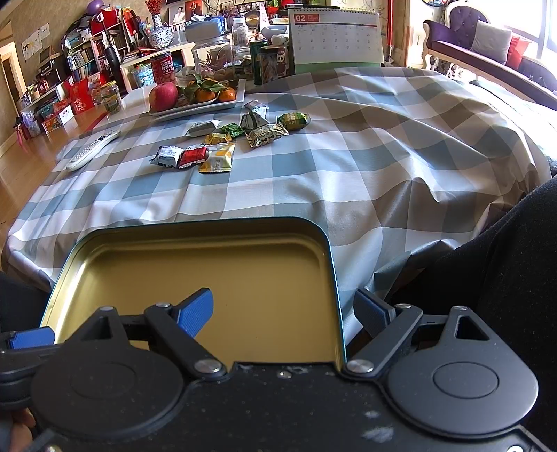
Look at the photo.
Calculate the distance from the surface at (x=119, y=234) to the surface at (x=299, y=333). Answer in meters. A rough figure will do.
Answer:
0.23 m
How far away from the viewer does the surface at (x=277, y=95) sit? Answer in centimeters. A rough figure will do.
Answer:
57 cm
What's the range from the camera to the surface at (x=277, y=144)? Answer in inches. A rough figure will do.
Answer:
17 in
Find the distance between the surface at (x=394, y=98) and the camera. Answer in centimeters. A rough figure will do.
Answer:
52 cm
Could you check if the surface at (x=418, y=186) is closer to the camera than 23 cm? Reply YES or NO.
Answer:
NO
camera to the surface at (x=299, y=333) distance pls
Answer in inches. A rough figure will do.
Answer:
8 in
